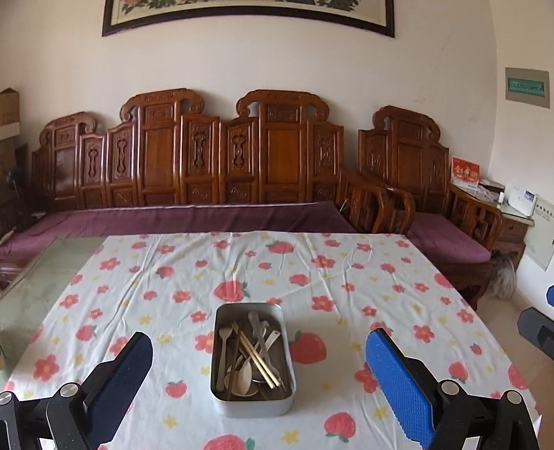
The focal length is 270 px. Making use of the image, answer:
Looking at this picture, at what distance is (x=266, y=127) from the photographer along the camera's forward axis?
56.17 inches

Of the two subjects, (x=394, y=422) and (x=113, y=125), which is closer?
(x=394, y=422)

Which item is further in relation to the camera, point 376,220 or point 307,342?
point 376,220

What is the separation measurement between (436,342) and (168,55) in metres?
1.777

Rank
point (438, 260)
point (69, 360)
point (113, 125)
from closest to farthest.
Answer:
point (69, 360), point (438, 260), point (113, 125)

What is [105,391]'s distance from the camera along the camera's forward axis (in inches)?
2.35

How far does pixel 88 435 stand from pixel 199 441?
1.088 feet

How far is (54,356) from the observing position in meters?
0.339

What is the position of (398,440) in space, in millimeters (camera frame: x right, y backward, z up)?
(193, -271, -312)

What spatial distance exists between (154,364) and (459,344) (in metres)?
0.630

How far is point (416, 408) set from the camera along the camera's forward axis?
0.204 feet

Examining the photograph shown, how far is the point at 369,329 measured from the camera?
1.642ft

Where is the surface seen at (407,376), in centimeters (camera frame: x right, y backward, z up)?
(4.6, -7.3, -5.0)

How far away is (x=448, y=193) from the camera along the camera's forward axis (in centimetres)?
154.2

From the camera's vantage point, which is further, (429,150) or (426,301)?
(429,150)

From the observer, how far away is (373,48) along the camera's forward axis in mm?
1329

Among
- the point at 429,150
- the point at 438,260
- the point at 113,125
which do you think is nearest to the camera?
the point at 438,260

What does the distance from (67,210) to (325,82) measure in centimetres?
180.7

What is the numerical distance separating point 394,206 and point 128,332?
114.9 cm

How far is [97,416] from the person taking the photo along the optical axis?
51 millimetres

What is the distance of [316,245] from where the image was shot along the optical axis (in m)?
0.825

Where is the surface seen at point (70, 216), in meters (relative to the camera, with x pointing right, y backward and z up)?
(-1.247, -1.266, 0.098)

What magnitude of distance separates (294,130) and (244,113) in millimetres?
295
